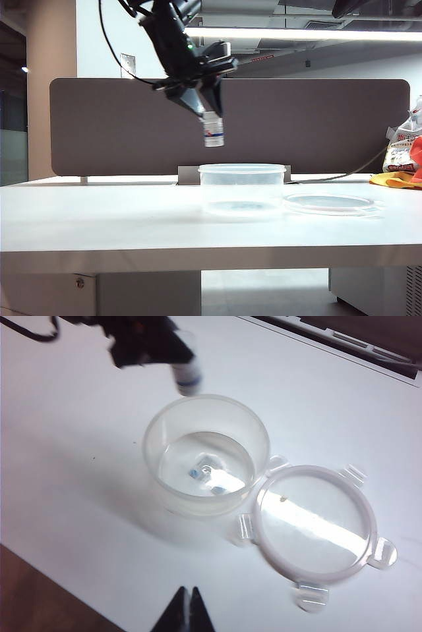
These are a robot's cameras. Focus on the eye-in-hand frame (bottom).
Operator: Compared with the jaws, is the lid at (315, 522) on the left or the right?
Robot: Right, I think.
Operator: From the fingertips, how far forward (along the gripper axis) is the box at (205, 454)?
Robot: About 13.0 inches.
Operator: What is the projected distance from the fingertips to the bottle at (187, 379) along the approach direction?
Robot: About 9.9 inches.
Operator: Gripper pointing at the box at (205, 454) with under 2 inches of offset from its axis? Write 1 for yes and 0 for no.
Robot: 0
